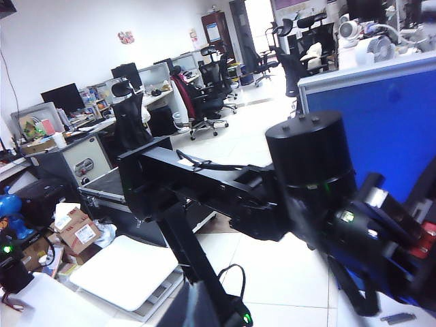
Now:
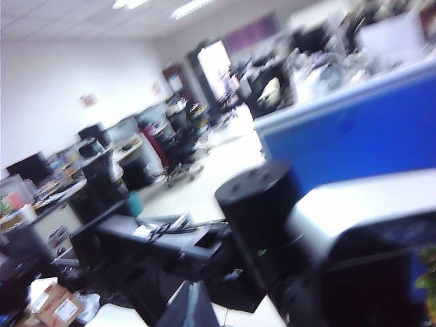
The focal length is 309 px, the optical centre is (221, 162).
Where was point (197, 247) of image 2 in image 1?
[236, 182]
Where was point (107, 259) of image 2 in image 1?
[146, 184]
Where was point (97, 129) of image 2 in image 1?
[129, 69]
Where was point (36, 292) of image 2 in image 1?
[60, 214]
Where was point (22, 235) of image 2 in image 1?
[51, 160]
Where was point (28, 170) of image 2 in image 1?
[61, 100]
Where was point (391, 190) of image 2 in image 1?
moved
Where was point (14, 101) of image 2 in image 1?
[54, 29]
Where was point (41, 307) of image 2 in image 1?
[63, 228]
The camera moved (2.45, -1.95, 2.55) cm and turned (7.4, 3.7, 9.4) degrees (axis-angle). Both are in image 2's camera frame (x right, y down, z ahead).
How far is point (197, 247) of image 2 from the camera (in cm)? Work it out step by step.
Same point in image 1: (236, 182)
Lens distortion: small
With the camera's turn undone = (236, 182) rotated by (-7.4, -3.7, -9.4) degrees = (223, 221)
Disparity in x = 223 - 197 = 26 px
Pixels from centre = 223 - 221 = 2 px
Depth = (focal length × move right - pixels from centre × move ahead) / disparity = (309 × 2.45 - 2 × 2.55) / 26 = (757.05 - 5.1) / 26 = 751.95 / 26 = 28.9 cm
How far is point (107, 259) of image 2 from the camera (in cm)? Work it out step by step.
Same point in image 1: (146, 184)
Lens distortion: small
With the camera's turn undone = (146, 184) rotated by (-7.4, -3.7, -9.4) degrees = (131, 240)
Disparity in x = 131 - 107 = 24 px
Pixels from centre = 131 - 221 = -90 px
Depth = (focal length × move right - pixels from centre × move ahead) / disparity = (309 × 2.45 - (-90) × 2.55) / 24 = (757.05 - (-229.5)) / 24 = 986.55 / 24 = 41.1 cm
